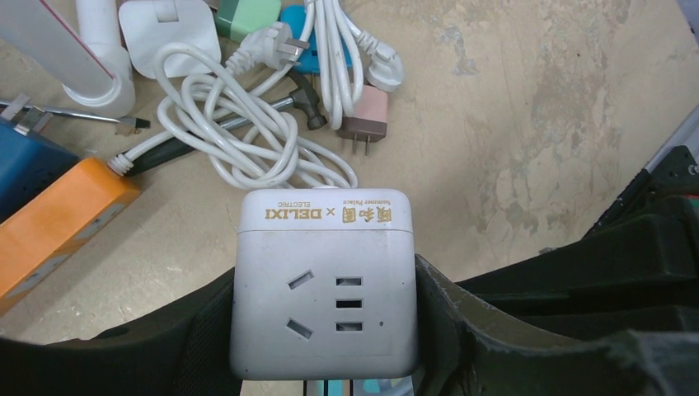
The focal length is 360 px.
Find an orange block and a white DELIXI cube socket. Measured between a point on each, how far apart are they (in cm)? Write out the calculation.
Orange block: at (44, 233), depth ≈ 21.6 cm
White DELIXI cube socket: at (324, 326), depth ≈ 10.2 cm
Offset in the image plane ≈ 18.4 cm
Depth offset = 21.6 - 10.2 = 11.4 cm
Total distance = √(offset in the image plane² + depth offset²) = √(18.4² + 11.4²) = 21.6 cm
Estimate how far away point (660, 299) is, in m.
0.116
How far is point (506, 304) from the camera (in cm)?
15.3
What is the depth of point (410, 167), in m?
0.352
